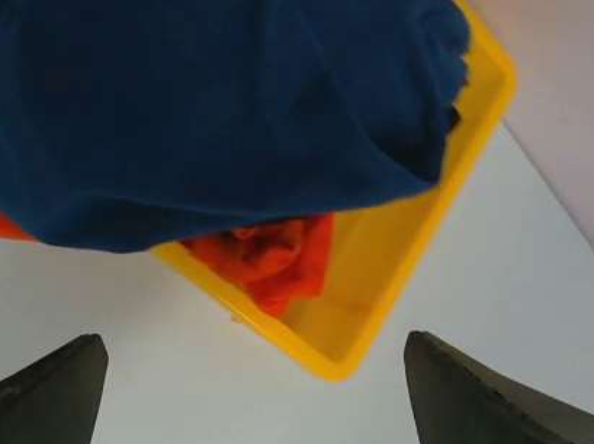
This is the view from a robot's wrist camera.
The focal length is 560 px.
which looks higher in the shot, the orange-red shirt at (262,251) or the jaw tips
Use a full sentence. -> In the shot, the orange-red shirt at (262,251) appears higher than the jaw tips.
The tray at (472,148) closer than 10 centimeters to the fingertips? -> No.
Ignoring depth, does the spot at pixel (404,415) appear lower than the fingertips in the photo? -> Yes.
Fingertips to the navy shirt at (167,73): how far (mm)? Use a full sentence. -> The separation between the fingertips and the navy shirt at (167,73) measures 100 millimeters.
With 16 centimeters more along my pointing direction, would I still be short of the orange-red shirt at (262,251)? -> No.
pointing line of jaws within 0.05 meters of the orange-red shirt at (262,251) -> No.
